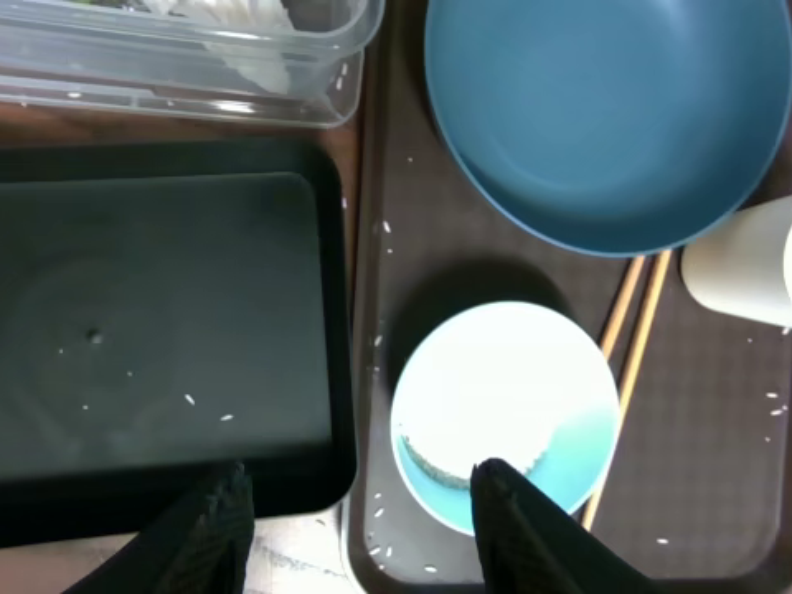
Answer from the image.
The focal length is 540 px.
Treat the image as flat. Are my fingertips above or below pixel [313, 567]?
above

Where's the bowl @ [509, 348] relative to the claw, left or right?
right

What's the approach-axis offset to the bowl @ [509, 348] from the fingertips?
18.5 cm

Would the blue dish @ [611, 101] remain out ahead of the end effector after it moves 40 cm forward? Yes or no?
no

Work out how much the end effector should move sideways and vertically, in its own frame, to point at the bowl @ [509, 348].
right 8.5 cm; down 8.5 cm

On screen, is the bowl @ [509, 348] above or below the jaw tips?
above

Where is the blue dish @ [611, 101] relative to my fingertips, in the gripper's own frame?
right 15.2 cm; up 3.8 cm; forward 26.7 cm

